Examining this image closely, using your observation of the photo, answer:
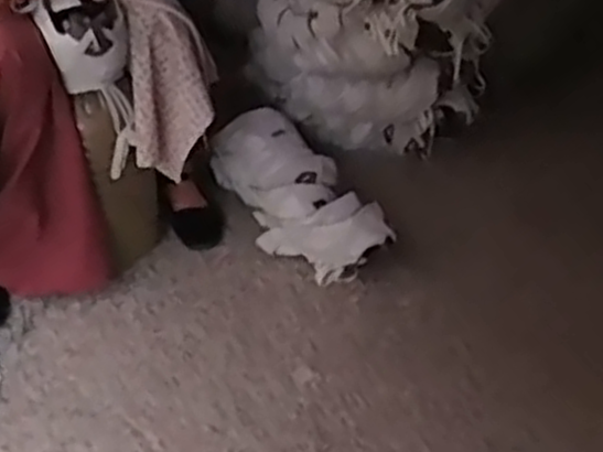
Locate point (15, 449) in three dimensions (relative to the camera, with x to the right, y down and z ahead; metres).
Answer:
(-0.376, 0.294, 1.159)

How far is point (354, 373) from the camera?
131.3 cm

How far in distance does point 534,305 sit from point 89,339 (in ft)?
2.39

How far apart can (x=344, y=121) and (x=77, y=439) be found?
2.814ft

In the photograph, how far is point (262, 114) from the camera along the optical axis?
159.2 cm

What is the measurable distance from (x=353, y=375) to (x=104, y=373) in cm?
36.6

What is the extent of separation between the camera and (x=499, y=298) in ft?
4.75

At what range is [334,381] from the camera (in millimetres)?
1295

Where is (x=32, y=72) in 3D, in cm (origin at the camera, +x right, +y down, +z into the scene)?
(-38.9, -22.3, 125.7)

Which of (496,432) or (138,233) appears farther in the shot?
(138,233)

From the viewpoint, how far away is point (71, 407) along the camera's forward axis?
48.15 inches

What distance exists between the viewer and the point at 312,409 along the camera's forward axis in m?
1.25

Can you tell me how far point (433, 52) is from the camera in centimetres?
173.4

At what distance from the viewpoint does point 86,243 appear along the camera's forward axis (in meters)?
1.39

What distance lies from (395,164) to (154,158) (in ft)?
1.79

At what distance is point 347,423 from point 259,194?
19.18 inches

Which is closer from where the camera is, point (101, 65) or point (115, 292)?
point (101, 65)

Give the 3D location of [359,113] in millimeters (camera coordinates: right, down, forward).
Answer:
(118, -229, 1760)

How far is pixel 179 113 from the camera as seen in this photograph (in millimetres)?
1360

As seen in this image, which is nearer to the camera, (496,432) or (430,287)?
(496,432)

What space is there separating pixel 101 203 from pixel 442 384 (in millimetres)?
597
